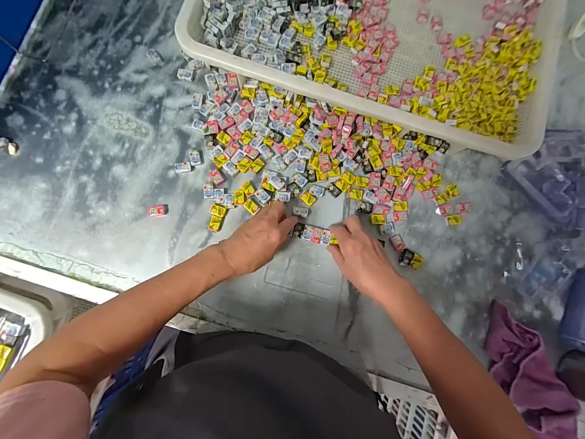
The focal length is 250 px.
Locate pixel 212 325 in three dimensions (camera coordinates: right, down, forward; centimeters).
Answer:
(-13.2, 17.5, 41.0)

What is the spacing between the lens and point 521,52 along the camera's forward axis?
0.46 metres

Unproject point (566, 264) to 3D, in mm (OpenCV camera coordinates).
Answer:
(520, 85, 473)

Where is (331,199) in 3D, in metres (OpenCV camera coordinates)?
(0.072, -0.037, 0.453)

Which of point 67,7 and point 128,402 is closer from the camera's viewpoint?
point 128,402

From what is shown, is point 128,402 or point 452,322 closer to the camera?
point 128,402

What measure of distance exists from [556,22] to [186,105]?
69.6 cm

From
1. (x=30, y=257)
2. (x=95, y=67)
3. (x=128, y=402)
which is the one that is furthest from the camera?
(x=95, y=67)

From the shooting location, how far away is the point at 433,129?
427mm

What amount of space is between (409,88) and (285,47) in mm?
238

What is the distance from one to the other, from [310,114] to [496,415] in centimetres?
47.5

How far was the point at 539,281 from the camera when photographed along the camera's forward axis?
470mm

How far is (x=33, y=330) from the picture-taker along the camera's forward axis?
37.0 centimetres

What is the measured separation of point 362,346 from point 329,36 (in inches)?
21.81

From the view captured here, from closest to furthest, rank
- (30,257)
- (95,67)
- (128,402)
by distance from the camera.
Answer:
(128,402), (30,257), (95,67)

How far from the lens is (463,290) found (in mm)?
449

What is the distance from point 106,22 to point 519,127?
2.584 ft

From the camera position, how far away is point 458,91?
455mm

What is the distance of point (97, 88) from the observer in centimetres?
45.2

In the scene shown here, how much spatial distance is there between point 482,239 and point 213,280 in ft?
1.58

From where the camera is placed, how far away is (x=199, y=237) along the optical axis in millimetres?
430

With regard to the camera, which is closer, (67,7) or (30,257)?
(30,257)

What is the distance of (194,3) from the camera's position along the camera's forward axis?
1.340 ft
